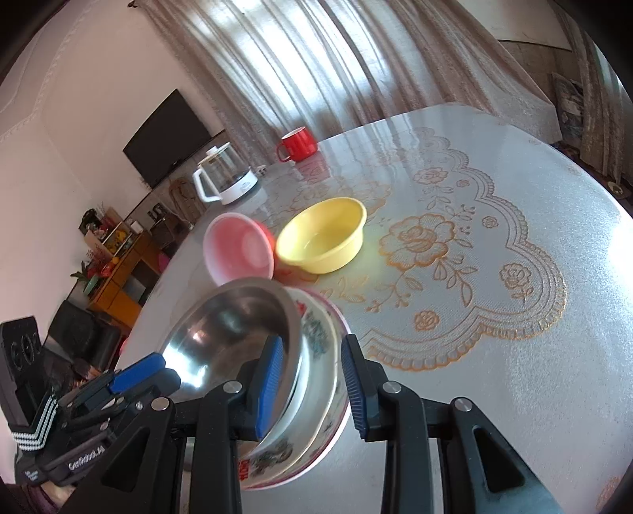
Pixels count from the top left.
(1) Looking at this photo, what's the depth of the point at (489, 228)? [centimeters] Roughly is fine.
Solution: 21 cm
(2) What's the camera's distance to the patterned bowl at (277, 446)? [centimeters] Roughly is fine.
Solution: 13 cm
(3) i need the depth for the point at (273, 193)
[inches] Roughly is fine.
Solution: 22 in
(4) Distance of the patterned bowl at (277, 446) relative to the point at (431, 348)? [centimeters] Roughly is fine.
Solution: 14 cm
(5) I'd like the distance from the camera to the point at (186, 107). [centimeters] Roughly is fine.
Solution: 150 cm
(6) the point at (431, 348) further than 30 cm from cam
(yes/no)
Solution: no
